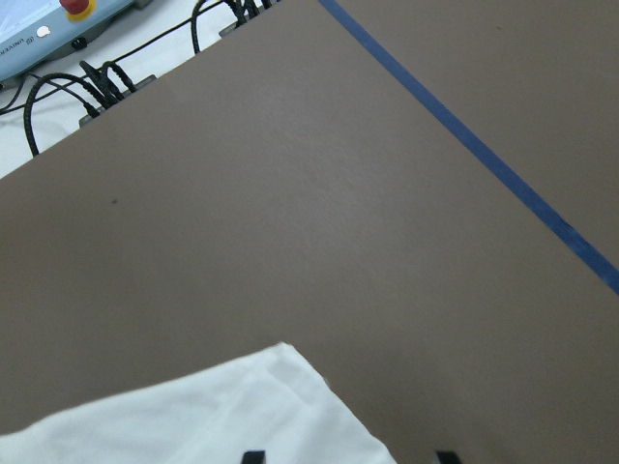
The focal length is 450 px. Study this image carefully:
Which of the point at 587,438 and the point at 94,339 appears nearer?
the point at 587,438

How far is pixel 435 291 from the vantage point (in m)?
0.25

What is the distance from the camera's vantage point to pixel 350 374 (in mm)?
243

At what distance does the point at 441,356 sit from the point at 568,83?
0.19 meters

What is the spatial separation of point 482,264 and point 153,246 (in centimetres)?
20.5

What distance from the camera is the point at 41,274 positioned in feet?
0.99

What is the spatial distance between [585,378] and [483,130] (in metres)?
0.15

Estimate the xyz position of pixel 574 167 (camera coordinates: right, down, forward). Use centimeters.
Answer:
(15.6, -3.7, 26.5)

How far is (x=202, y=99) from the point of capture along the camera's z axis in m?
0.34

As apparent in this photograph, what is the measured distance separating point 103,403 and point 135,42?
1.378ft

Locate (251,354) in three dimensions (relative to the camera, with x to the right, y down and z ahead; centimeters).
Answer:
(-3.4, 7.1, 25.6)

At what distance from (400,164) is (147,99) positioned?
0.20 meters

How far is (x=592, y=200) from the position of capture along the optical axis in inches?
10.06

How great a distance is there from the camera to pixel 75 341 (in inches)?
10.97

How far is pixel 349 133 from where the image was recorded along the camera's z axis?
0.992 feet

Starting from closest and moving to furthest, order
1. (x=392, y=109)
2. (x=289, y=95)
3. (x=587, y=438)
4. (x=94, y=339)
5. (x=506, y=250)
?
(x=587, y=438) < (x=506, y=250) < (x=94, y=339) < (x=392, y=109) < (x=289, y=95)

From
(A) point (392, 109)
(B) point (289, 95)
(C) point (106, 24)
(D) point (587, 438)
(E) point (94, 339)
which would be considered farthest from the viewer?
(C) point (106, 24)

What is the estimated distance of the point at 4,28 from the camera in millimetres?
512

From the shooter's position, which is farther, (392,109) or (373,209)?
(392,109)

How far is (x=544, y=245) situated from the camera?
0.25 m

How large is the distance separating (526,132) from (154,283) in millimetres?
253

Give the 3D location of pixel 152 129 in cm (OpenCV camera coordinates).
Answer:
(-11.9, -7.6, 33.5)

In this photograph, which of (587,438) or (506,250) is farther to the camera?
(506,250)
